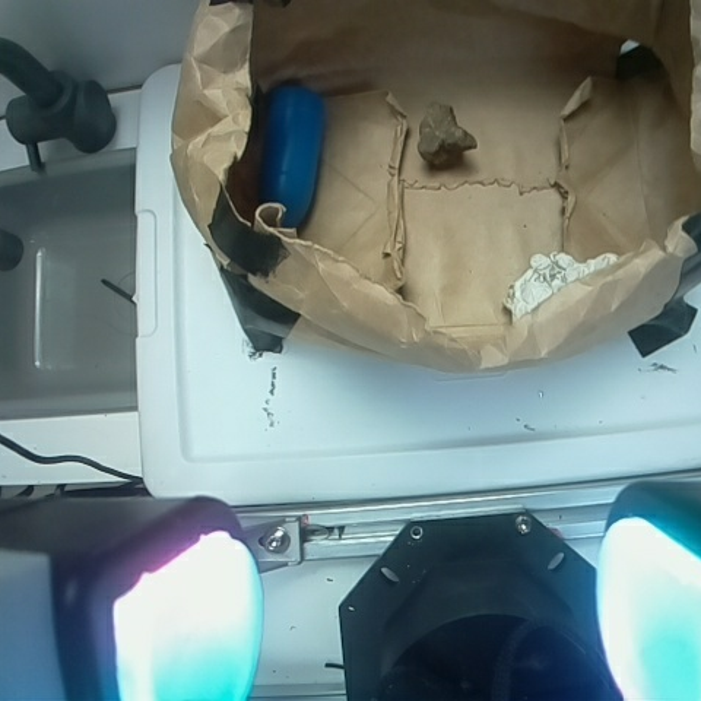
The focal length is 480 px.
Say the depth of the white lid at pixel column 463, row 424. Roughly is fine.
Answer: 30 cm
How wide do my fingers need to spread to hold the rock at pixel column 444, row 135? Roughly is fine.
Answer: 3 cm
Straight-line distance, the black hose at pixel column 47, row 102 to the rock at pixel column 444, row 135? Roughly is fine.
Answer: 27 cm
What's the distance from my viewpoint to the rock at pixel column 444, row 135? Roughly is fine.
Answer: 29 cm
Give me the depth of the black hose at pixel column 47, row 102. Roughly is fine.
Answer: 30 cm
